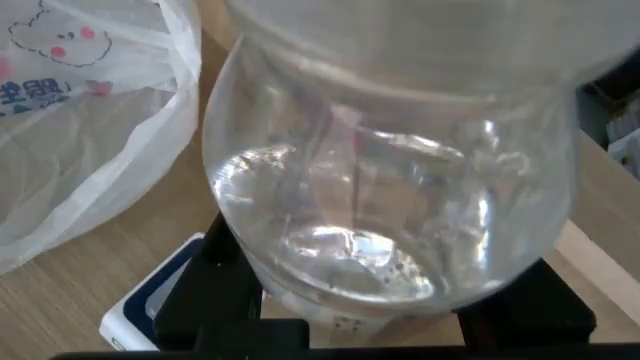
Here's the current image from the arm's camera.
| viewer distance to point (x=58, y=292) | 30.0 cm |
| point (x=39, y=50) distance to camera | 37.0 cm |
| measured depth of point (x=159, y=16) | 35.8 cm |
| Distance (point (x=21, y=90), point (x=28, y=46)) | 4.9 cm |
